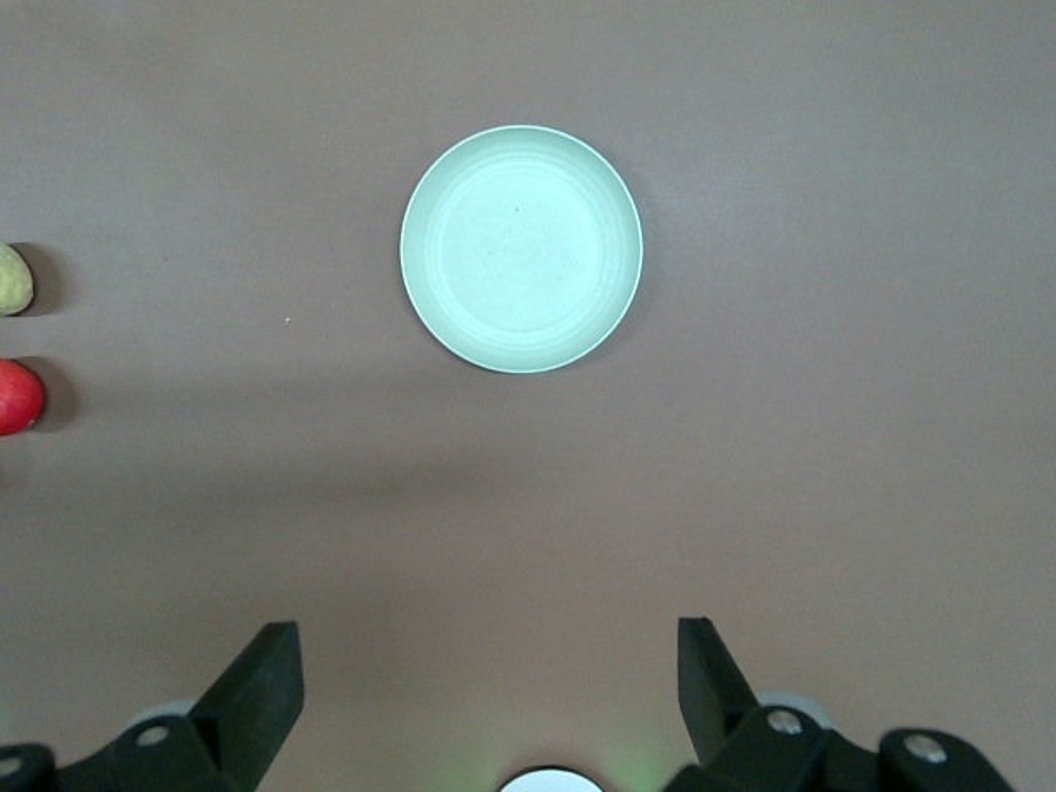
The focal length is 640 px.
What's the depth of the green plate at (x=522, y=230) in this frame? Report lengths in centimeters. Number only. 61
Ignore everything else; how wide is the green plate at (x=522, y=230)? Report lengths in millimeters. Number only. 225
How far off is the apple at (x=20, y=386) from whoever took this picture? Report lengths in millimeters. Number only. 597
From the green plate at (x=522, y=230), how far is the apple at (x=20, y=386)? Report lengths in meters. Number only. 0.50
